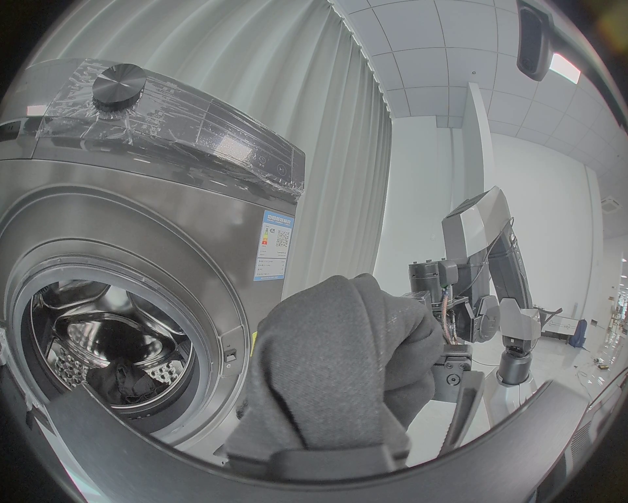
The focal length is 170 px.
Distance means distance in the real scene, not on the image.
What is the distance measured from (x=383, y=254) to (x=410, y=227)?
530 mm

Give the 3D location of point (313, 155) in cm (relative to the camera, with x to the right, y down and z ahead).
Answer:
(0.0, -55.8, 91.9)

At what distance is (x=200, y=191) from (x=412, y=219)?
2.40 metres

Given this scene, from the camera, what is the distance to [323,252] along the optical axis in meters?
1.22

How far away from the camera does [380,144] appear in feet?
5.75

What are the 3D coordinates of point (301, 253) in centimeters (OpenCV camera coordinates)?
(-7.4, 1.4, 102.4)

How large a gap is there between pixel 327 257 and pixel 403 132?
2348 mm

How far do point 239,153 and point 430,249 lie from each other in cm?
238.2

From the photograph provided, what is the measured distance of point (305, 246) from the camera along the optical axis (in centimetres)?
104.2

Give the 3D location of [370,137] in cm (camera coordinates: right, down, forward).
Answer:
(58.1, -115.1, 148.4)

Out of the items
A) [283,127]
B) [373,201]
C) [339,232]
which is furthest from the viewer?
[373,201]

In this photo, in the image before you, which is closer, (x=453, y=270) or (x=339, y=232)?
(x=453, y=270)

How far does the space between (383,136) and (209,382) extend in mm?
2541

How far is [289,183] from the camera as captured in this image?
0.854 feet

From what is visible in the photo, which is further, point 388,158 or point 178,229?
point 388,158

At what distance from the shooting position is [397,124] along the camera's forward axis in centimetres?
208.5

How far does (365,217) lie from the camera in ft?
5.59

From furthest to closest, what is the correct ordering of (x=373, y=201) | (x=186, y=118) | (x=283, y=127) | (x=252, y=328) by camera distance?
1. (x=373, y=201)
2. (x=283, y=127)
3. (x=252, y=328)
4. (x=186, y=118)

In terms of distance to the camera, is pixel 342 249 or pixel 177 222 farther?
pixel 342 249

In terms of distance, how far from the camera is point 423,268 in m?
0.19

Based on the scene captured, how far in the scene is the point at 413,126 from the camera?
1973 millimetres

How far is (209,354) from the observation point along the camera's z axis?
8.22 inches

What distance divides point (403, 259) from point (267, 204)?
2263 millimetres
